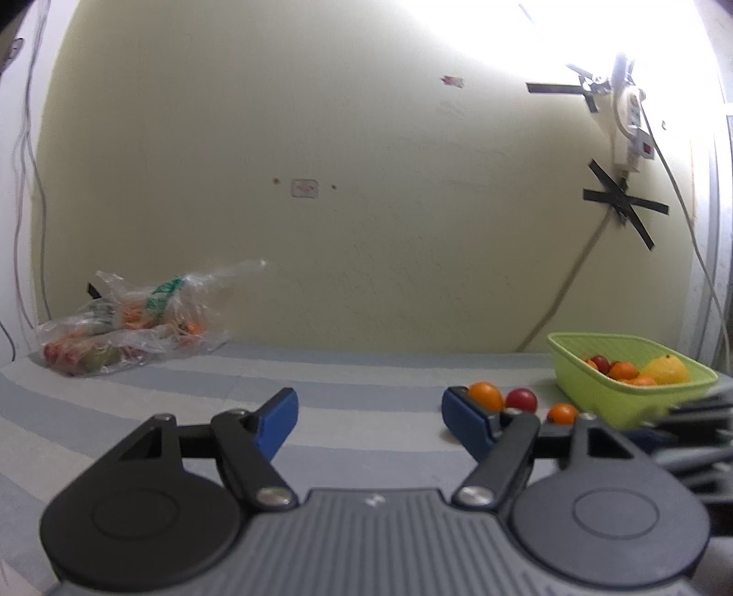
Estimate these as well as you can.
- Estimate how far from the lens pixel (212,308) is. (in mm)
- 438 millimetres
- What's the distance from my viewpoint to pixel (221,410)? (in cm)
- 27.6 centimetres
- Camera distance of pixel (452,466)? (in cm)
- 22.0 centimetres
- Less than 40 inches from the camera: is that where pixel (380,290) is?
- Yes
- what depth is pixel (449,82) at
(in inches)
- 15.4 inches
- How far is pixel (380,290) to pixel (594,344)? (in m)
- 0.294 metres
